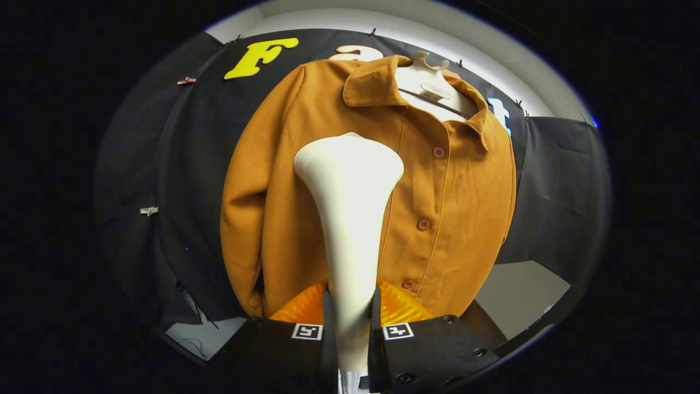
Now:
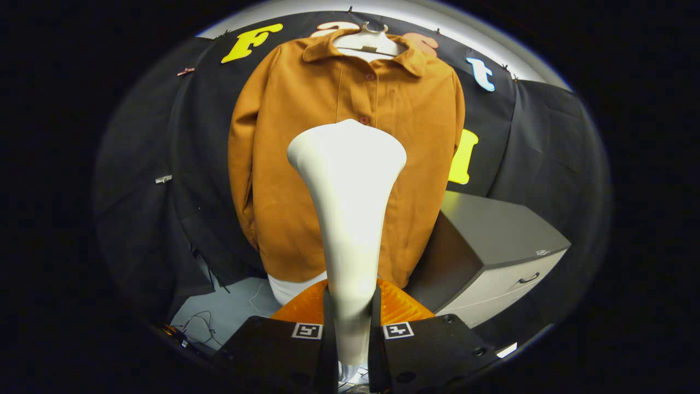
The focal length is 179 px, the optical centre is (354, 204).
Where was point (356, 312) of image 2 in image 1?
moved
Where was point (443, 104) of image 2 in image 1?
[502, 190]
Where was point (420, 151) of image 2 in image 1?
[472, 254]
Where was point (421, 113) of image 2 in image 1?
[482, 206]
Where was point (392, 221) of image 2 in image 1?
hidden
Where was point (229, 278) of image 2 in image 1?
[216, 315]
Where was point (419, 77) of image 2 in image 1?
[486, 153]
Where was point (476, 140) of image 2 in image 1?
hidden
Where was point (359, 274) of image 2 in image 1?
moved
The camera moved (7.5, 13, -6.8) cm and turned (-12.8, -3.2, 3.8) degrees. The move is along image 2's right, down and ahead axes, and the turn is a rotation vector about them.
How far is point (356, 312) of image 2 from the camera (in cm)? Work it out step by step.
Same point in image 1: it moved, so can't triangulate
Estimated depth ≈ 10.5 cm
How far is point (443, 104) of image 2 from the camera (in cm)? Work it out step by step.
Same point in image 1: (502, 190)
Lens distortion: too large to triangulate
Estimated depth ≈ 25.4 cm
